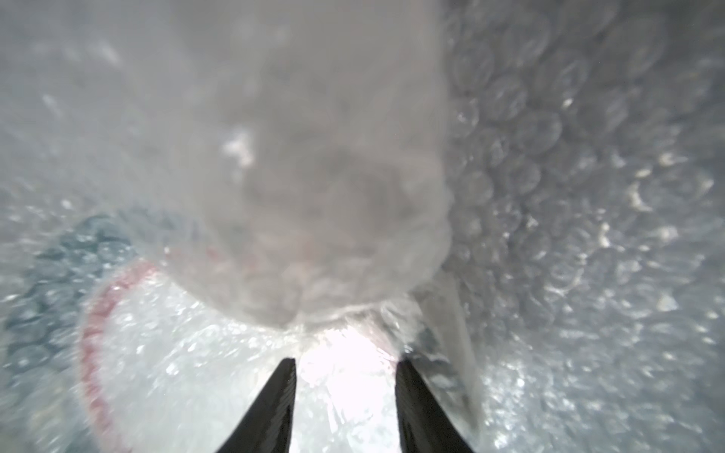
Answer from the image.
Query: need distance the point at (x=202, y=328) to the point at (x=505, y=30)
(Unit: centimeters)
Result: About 15.3 cm.
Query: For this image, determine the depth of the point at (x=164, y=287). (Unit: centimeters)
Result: 12.1 cm.
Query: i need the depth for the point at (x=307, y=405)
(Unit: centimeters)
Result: It's roughly 11.3 cm from the lens.
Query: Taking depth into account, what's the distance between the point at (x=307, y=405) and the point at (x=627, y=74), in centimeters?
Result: My estimate is 14.8 cm.
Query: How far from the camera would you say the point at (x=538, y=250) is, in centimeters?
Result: That's 7.9 cm.
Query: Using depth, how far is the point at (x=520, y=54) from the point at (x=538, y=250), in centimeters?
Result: About 5.2 cm apart.
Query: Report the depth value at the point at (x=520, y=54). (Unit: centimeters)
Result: The camera is 6.5 cm from the point at (x=520, y=54).
